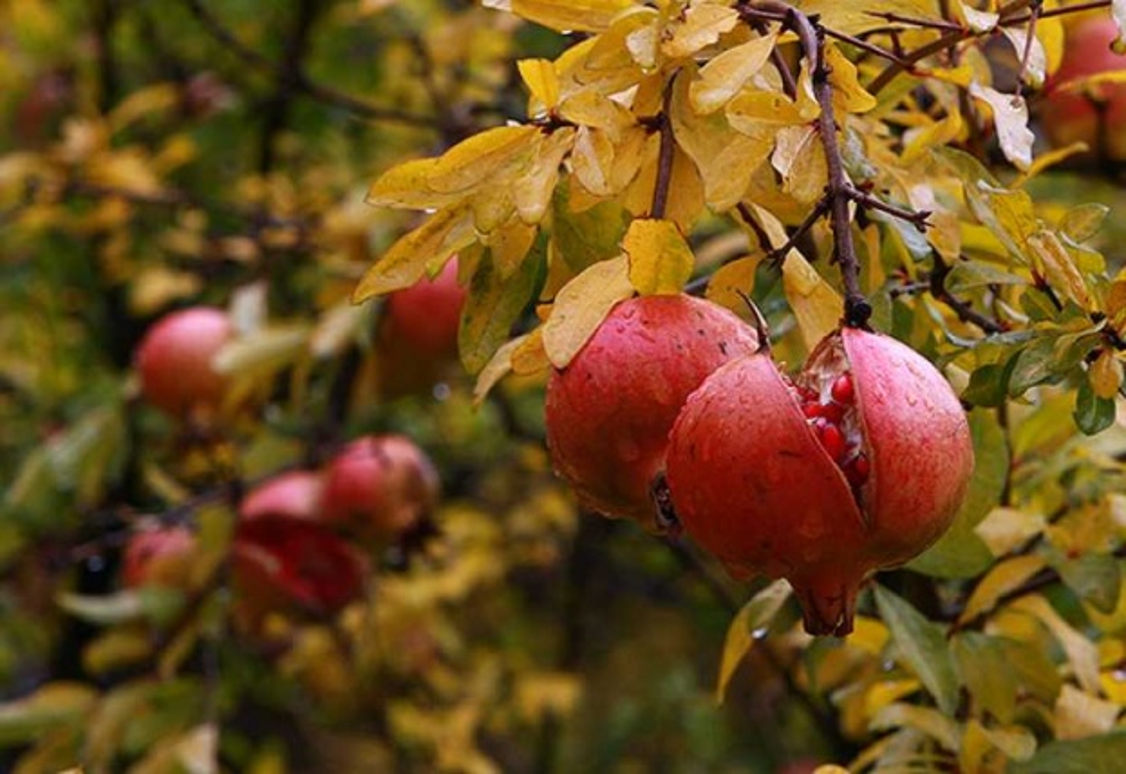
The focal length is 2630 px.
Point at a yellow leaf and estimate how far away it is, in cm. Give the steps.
Position in the image: (803, 286)
Opposite edges: (756, 205), (828, 333)
Apparent size = sqrt((828 - 756)^2 + (333 - 205)^2) = 147 px
True size: about 4.2 cm
Depth = focal length * true size / apparent size = 2630 * 4.2 / 147 = 75.1 cm
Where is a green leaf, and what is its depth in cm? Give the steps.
Position in the image: (975, 505)
Opposite edges: (949, 575), (994, 413)
Apparent size = sqrt((994 - 949)^2 + (575 - 413)^2) = 168 px
True size: about 5.7 cm
Depth = focal length * true size / apparent size = 2630 * 5.7 / 168 = 89.2 cm
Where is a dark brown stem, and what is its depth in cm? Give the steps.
Position in the image: (664, 158)
Opposite edges: (658, 217), (673, 76)
Apparent size = sqrt((673 - 658)^2 + (217 - 76)^2) = 142 px
True size: about 4.1 cm
Depth = focal length * true size / apparent size = 2630 * 4.1 / 142 = 75.9 cm
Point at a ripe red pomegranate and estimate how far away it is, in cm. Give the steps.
Position in the image: (821, 469)
Opposite edges: (676, 509), (966, 429)
Apparent size = sqrt((966 - 676)^2 + (509 - 429)^2) = 301 px
True size: about 7.7 cm
Depth = focal length * true size / apparent size = 2630 * 7.7 / 301 = 67.3 cm
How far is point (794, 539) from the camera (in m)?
0.674
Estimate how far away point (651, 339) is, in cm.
72.3
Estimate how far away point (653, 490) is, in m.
0.726
